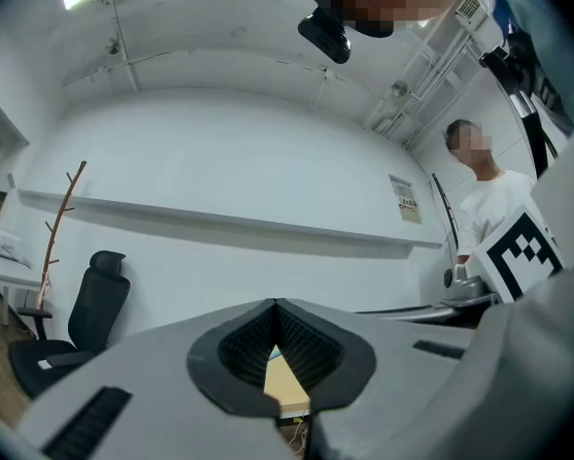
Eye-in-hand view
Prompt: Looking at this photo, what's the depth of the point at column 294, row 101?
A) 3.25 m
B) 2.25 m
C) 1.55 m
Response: C

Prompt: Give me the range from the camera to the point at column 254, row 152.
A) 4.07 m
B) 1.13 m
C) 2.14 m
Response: B

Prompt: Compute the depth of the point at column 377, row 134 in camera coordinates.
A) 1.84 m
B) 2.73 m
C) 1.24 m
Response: A

